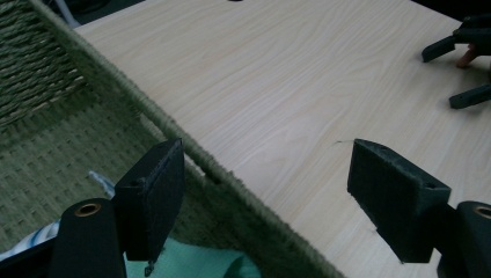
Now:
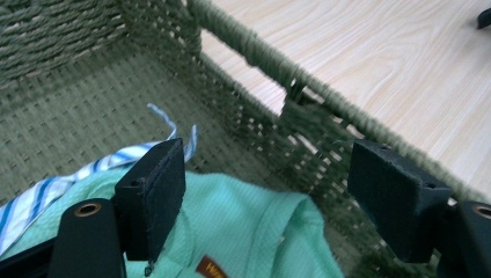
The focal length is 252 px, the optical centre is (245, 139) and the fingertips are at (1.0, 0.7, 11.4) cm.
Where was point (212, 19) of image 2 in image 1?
[136, 102]
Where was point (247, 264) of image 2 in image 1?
out of view
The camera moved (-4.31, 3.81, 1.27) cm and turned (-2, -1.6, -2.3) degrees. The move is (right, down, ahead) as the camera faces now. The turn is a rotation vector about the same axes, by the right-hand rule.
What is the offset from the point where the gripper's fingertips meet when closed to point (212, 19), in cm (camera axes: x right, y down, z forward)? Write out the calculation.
Match in image 1: (136, 102)
Lens distortion: small
Without the rotation = (136, 102) rotated by (2, 1.6, 2.3) degrees = (145, 89)
Shift in y = 89 - 19 = 70 px
Pixels from centre = 89 - 139 = -50 px
Depth = (focal length × move down - pixels from centre × move ahead) / shift = (252 × 3.81 - (-50) × 1.27) / 70 = (960.12 - (-63.5)) / 70 = 1023.62 / 70 = 14.6 cm
Right of the camera = (x - centre x) × depth / focal length = (212 - 245) × 14.6 / 252 = -1.9 cm
Down from the camera = (y - centre y) × depth / focal length = (19 - 139) × 14.6 / 252 = -7.0 cm
From the fingertips = (right, down, depth) - fingertips = (-1.9, -7.0, 14.6) - (1.0, 0.7, 11.4) = (-2.9, -7.7, 3.2) cm
Between the fingers? no
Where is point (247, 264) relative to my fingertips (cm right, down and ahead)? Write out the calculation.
Match in image 1: out of view, so can't triangulate
Depth ≈ 16.0 cm
Right of the camera = (x - centre x) × depth / focal length = (247 - 245) × 16.0 / 252 = 0.1 cm
Down from the camera = (y - centre y) × depth / focal length = (264 - 139) × 16.0 / 252 = 7.9 cm
From the fingertips = (right, down, depth) - fingertips = (0.1, 7.9, 16.0) - (1.0, 0.7, 11.4) = (-0.9, 7.2, 4.6) cm
Between the fingers? no
